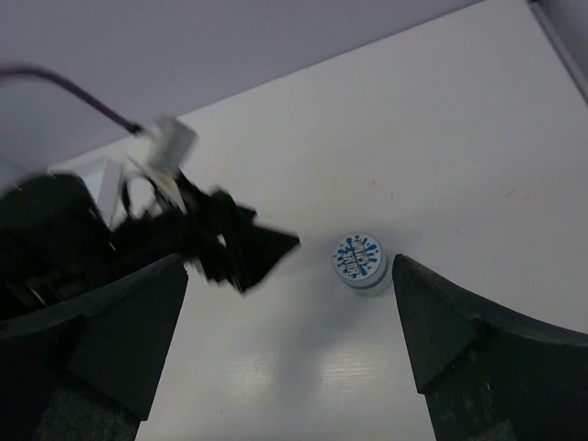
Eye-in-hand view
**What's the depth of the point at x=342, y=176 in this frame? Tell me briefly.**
It's 22 inches away.

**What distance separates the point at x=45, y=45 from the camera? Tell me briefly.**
I'd estimate 25 inches.

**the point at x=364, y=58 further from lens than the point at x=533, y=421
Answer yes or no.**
Yes

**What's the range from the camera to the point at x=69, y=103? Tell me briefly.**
Roughly 29 inches from the viewpoint.

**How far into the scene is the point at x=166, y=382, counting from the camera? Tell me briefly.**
The camera is 21 inches from the point at x=166, y=382.

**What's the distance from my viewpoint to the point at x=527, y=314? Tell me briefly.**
Looks like 16 inches.

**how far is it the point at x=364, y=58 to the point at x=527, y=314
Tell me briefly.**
Roughly 20 inches.

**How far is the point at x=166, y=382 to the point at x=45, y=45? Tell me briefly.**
I'd say 24 inches.

